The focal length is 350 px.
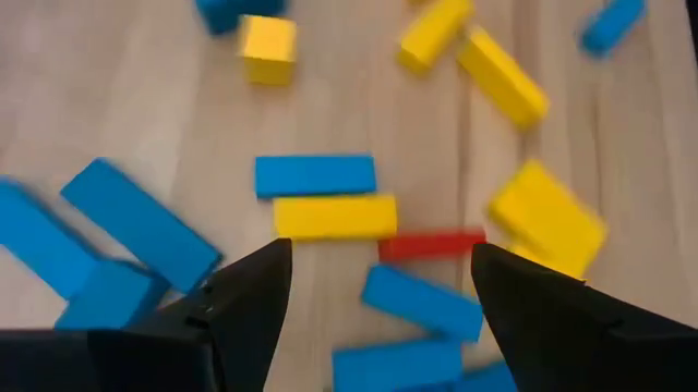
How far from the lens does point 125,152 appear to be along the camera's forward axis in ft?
0.711

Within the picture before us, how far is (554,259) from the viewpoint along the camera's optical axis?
0.237m

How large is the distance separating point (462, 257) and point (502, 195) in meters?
0.051

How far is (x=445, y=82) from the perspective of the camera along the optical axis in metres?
0.272

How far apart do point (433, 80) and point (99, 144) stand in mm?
232

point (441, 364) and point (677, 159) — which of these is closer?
point (441, 364)

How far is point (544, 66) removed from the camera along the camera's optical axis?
295mm

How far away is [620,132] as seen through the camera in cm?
29.4

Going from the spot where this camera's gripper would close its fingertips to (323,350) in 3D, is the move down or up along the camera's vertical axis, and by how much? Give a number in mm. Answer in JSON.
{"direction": "down", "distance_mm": 71}

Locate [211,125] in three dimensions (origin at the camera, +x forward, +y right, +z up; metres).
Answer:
(0.230, -0.092, 0.048)

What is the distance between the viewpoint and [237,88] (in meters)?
0.240

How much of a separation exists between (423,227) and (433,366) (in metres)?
0.087

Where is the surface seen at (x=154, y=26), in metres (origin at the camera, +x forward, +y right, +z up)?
(0.239, -0.135, 0.118)

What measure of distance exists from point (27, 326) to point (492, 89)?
1.073ft

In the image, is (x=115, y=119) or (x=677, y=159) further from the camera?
(x=677, y=159)

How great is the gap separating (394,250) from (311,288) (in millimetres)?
56

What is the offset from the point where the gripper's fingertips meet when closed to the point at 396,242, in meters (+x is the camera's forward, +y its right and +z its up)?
(0.104, 0.017, -0.007)

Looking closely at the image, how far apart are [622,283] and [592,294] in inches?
9.72

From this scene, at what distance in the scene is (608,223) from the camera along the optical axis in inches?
10.63

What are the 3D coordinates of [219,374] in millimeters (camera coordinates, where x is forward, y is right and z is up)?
(61, -23, -31)

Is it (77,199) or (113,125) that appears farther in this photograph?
(113,125)

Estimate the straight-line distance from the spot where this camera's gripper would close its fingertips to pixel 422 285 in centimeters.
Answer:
11.6

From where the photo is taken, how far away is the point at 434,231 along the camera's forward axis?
0.241m

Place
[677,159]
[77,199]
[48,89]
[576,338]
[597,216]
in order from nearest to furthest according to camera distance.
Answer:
[576,338], [77,199], [48,89], [597,216], [677,159]

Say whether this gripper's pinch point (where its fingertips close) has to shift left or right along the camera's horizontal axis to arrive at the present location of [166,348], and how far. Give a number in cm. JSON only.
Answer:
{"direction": "left", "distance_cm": 3.5}

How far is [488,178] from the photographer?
25.9cm

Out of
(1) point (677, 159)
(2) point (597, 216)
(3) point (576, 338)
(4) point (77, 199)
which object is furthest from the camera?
(1) point (677, 159)
